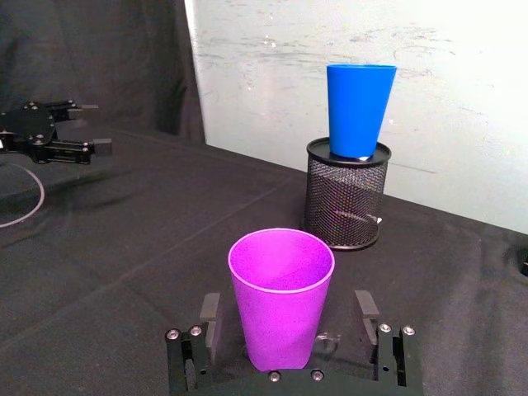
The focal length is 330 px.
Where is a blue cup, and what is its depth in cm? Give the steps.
Location: (360, 110)
Edge pixels: (327, 111), (384, 112)
Span in the image = √((384 - 327)² + (112 - 111)²) = 57 px
Physical span ≈ 5.1 cm
Distance = focal length · physical span / span in the image = 330 · 5.1 / 57 = 29.5 cm
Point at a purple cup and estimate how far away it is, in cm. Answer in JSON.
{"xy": [282, 298], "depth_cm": 16.4}
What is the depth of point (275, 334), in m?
0.182
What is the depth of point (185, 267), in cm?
31.5
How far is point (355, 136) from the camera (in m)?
0.302
